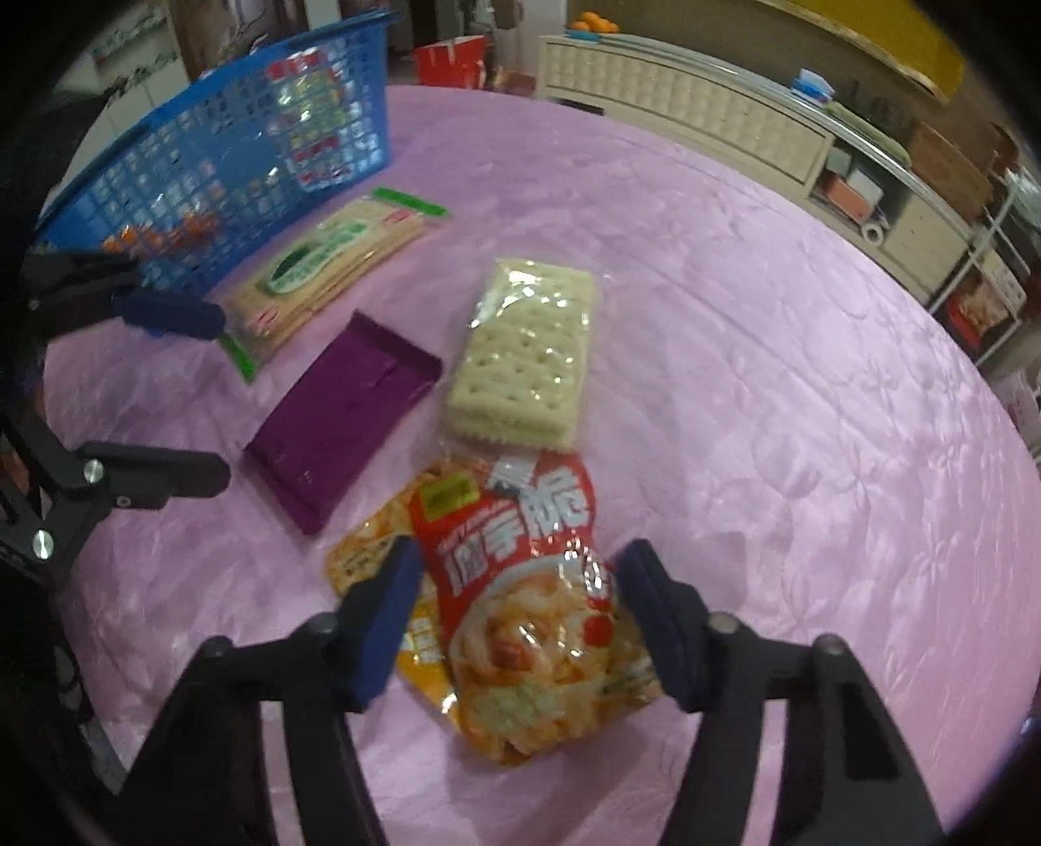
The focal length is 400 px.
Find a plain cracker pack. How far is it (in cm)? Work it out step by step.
Pixel: (521, 358)
Opposite edges: (462, 345), (588, 365)
Size in pixels = sqrt((588 - 462)^2 + (365 - 345)^2) = 128 px
Physical size ≈ 4.1 cm
Distance from the camera = focal length * physical size / size in pixels = 400 * 4.1 / 128 = 12.8 cm
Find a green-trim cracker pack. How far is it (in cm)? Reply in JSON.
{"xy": [326, 261], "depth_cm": 15.7}
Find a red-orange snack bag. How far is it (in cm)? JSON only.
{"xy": [521, 586], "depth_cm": 9.4}
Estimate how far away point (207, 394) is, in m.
0.14
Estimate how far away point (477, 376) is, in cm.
12.0
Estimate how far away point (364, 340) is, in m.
0.14
